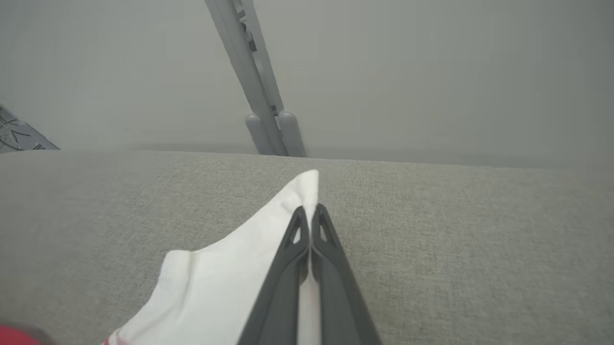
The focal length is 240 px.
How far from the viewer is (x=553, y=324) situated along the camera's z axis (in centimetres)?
10.6

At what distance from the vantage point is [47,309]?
6.11 inches

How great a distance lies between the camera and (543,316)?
10.9 cm

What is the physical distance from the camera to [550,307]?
0.11 meters

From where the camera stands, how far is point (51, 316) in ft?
0.50

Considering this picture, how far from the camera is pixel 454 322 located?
4.50 inches

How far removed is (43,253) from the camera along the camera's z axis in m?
0.20
